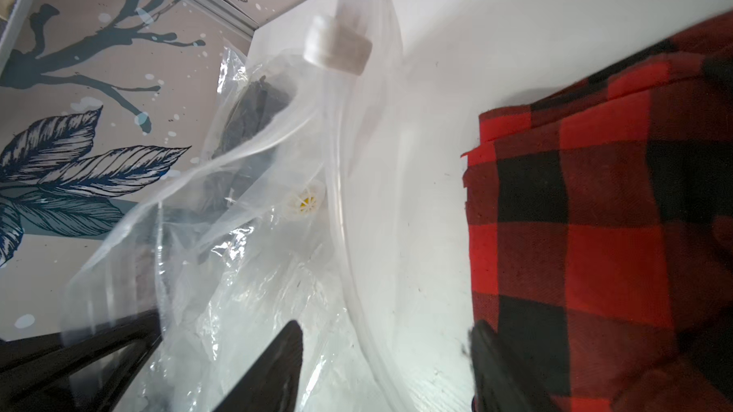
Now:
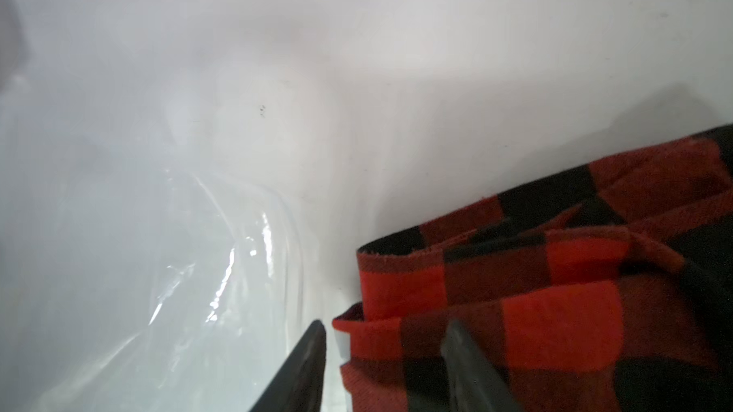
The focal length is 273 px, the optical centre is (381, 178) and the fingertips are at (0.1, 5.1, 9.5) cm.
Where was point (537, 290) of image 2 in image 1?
[592, 107]
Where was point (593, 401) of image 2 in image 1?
[619, 158]
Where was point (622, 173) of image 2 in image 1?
[705, 35]
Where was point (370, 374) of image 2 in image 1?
[478, 172]
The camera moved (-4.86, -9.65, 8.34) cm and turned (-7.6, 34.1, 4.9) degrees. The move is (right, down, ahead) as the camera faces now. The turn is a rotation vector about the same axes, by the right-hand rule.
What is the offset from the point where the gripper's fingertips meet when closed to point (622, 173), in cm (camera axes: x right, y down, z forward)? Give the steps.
Match in image 1: (705, 35)
Lens distortion: small
Without the rotation = (705, 35) rotated by (7.6, -34.1, -4.9) degrees = (458, 30)
Disparity in x = 458 - 622 = -164 px
Pixels from centre = 458 - 381 = 77 px
Depth = (focal length * move right - pixels from centre * move ahead) / disparity = (273 * (-4.86) - 77 * 8.34) / (-164) = (-1326.78 - 642.18) / (-164) = -1968.96 / (-164) = 12.0 cm
Right of the camera = (x - centre x) * depth / focal length = (622 - 381) * 12.0 / 273 = 10.6 cm
Down from the camera = (y - centre y) * depth / focal length = (173 - 178) * 12.0 / 273 = -0.2 cm
Offset = (right, down, depth) - fingertips = (10.6, -0.2, 12.0) - (0.1, 5.1, 9.5) = (10.5, -5.3, 2.5) cm
Between the fingers? no
